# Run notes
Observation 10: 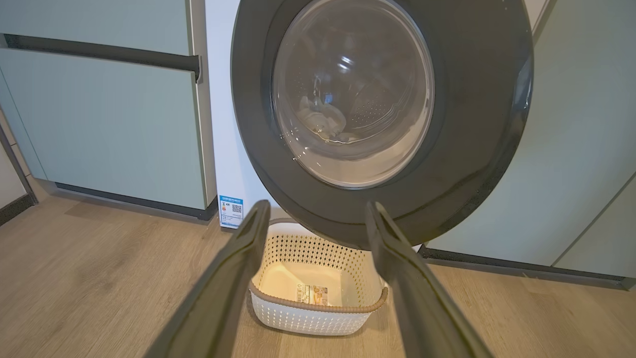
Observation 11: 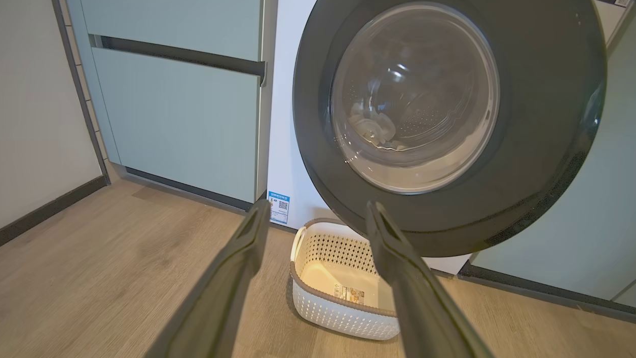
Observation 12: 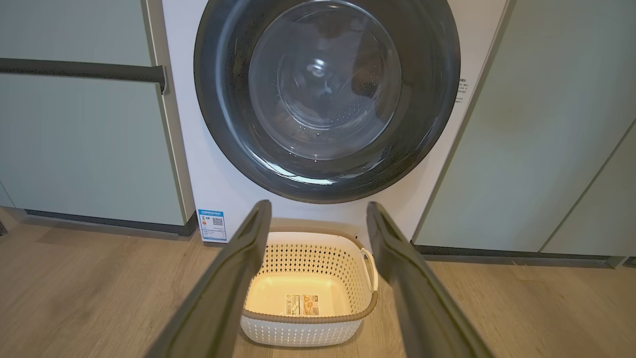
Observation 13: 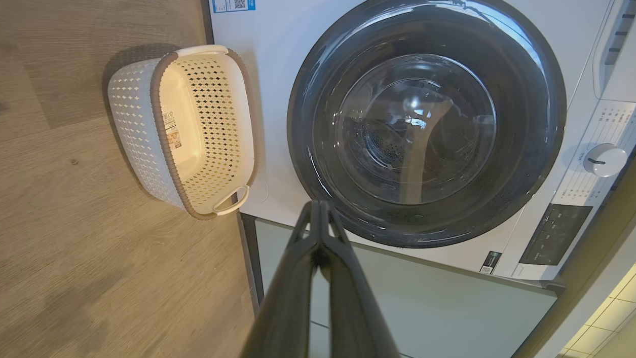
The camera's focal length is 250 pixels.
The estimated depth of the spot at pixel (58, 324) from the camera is 0.391 m.
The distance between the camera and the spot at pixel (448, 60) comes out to 0.444 m.
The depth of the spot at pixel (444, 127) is 0.500 m.
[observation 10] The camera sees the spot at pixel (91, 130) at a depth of 0.624 m.
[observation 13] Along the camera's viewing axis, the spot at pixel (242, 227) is 0.871 m out.
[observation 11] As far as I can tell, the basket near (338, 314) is 0.514 m from the camera.
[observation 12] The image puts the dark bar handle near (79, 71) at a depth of 0.485 m.
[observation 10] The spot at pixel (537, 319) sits 0.702 m from the camera.
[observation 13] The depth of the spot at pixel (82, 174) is 0.403 m.
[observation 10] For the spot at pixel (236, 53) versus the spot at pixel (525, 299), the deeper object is the spot at pixel (525, 299).
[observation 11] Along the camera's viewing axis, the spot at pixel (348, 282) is 0.698 m out.
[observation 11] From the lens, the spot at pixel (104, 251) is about 0.673 m away.
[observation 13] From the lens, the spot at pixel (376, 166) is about 0.570 m away.
